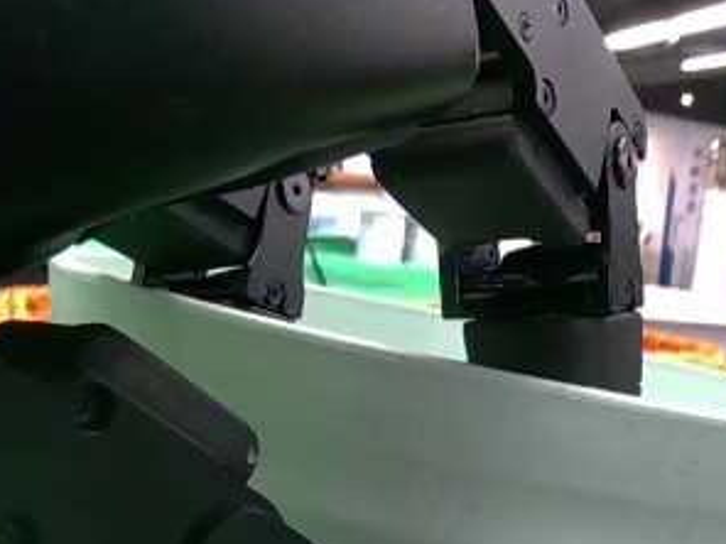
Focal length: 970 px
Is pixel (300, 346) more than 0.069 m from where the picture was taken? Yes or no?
Yes

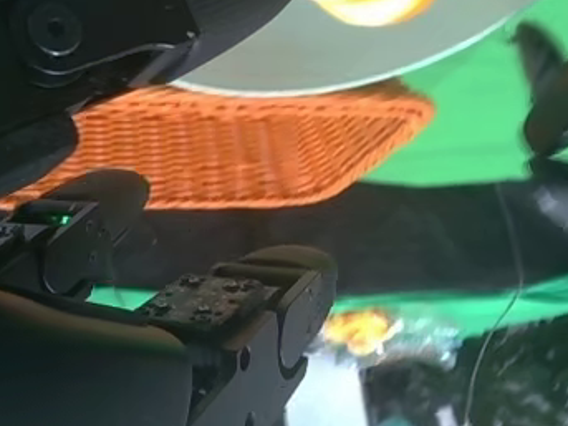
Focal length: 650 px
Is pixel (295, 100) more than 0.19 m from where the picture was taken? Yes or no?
Yes

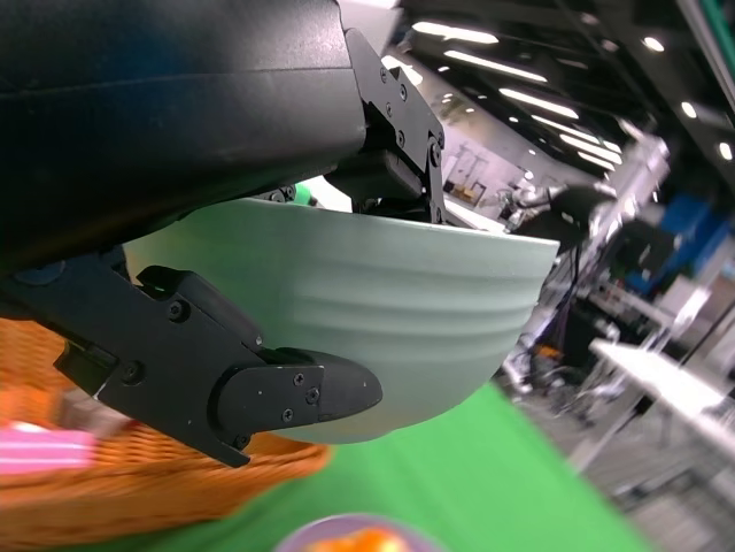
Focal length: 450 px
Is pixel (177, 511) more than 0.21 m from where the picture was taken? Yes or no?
Yes

